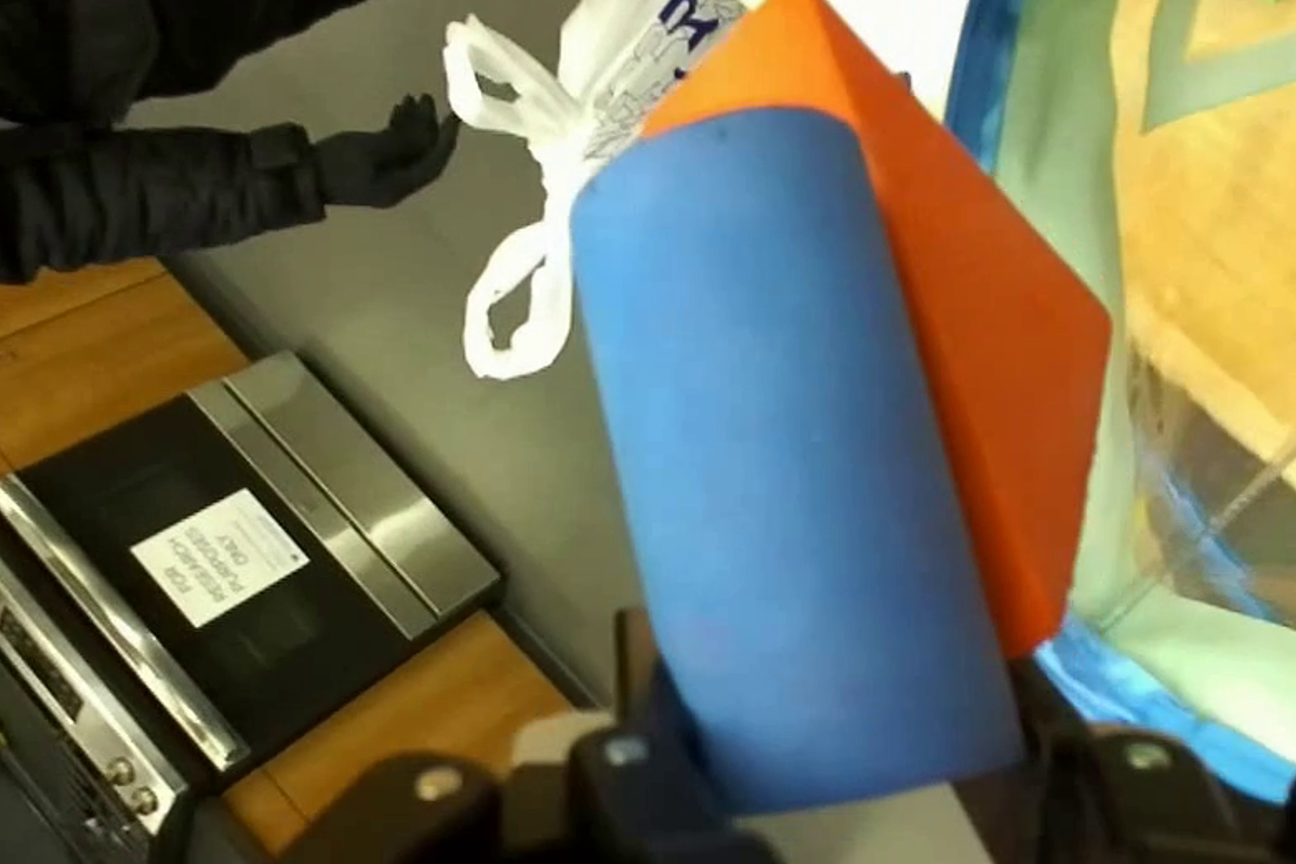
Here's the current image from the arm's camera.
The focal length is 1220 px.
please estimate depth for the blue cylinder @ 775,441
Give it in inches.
roughly 5.2 inches
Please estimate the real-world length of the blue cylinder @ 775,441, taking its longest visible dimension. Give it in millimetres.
roughly 77 millimetres
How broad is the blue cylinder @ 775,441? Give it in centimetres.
roughly 3.6 centimetres
